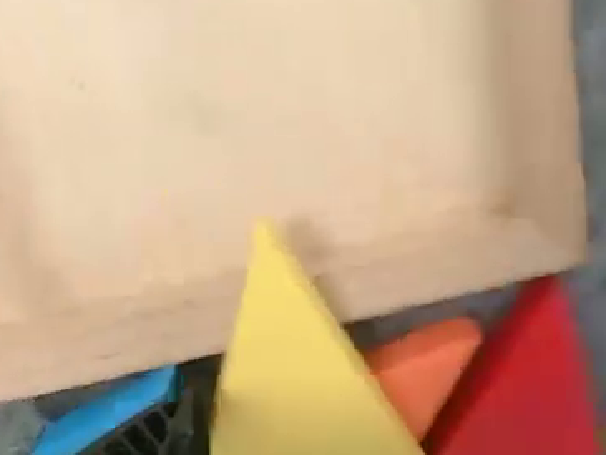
Question: If I'm looking through this camera, how far away is the surface at [472, 93]?
Answer: 0.122 m

Question: Check: the surface at [553, 148] nearer than 0.3 m to camera?
Answer: yes

Question: how far away is the surface at [309, 34] from the camera in this shot
Answer: 0.120 m

Question: Using depth, how far is the surface at [181, 100] from the surface at [510, 394]?
Answer: 0.078 m

Question: In this image, is the surface at [603, 170] over 0.2 m away from the camera?
Answer: no

Question: At what distance from the camera does the surface at [510, 394] appear?
Answer: 0.136 m

Question: How far do you reckon the surface at [603, 170] is from the surface at [309, 34]?
Answer: 0.058 m

